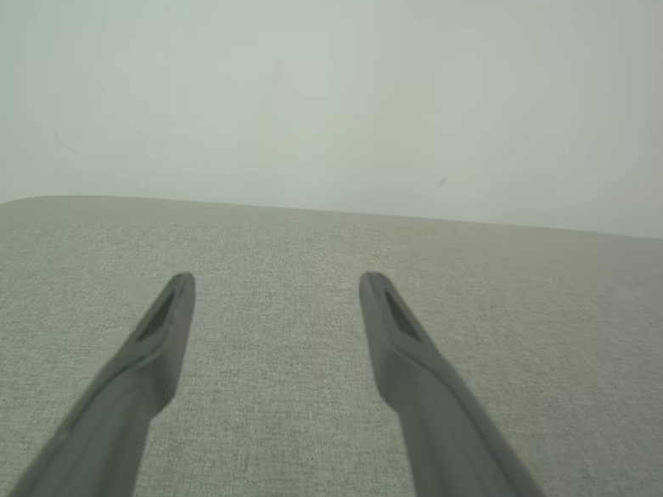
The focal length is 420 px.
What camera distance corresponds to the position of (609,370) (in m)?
0.29

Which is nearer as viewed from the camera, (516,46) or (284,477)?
(284,477)

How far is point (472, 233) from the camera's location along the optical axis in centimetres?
47.0

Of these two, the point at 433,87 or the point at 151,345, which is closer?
the point at 151,345

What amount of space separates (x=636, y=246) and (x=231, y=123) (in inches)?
20.79

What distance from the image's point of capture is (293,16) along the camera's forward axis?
54.8cm

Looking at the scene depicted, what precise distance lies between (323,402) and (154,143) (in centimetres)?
50.5

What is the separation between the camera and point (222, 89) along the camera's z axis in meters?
0.57

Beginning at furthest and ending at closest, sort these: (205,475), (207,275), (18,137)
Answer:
(18,137) > (207,275) > (205,475)

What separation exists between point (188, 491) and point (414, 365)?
0.15 m

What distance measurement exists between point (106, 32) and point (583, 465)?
658 millimetres

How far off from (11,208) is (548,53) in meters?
0.71

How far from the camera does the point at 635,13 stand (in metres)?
0.60

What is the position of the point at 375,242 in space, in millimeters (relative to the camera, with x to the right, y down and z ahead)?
(42, -6, 408)

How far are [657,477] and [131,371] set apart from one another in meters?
0.28

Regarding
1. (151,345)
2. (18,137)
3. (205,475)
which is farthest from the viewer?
(18,137)

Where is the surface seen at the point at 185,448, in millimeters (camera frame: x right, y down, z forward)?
(-72, 100, 192)

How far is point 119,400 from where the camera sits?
2.56 inches

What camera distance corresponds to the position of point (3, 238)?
33.8 centimetres

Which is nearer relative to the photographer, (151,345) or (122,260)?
(151,345)

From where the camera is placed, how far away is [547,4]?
58.2 cm

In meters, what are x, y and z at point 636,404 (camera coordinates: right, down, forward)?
(0.186, 0.096, 0.266)

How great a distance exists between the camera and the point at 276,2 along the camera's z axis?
53.7 cm
